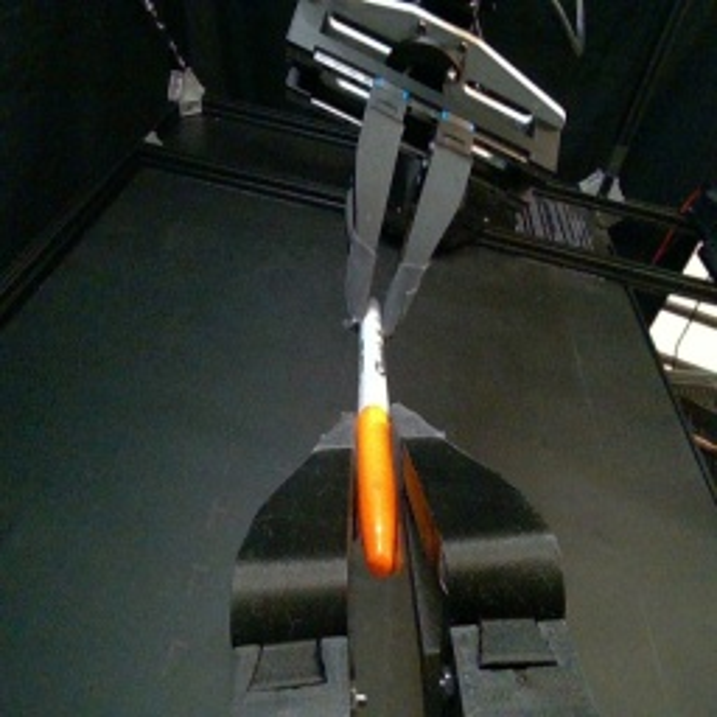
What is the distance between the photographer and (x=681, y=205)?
78.1 centimetres

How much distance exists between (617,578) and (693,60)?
24.96 inches

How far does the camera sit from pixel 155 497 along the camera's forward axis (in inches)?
14.25

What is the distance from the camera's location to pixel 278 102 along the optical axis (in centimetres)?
79.3

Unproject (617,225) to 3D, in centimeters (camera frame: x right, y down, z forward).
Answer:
(48.7, -19.5, 81.6)

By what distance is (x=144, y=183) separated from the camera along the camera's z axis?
61.9 centimetres

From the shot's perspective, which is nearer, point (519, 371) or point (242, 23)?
point (519, 371)

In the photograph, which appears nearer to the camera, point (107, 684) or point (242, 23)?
point (107, 684)

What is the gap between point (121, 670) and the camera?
0.290 m

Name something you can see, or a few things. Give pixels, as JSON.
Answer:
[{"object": "orange-red cap", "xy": [373, 483]}]

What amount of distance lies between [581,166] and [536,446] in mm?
497

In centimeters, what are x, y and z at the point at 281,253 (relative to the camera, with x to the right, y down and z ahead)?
(-9.9, -10.7, 56.8)

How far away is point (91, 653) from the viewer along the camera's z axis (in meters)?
0.293

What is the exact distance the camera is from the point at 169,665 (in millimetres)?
296

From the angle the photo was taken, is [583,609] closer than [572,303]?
Yes

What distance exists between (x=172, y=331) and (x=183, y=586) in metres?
0.217

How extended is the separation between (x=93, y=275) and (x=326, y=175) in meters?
0.356

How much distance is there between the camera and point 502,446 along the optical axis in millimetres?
440
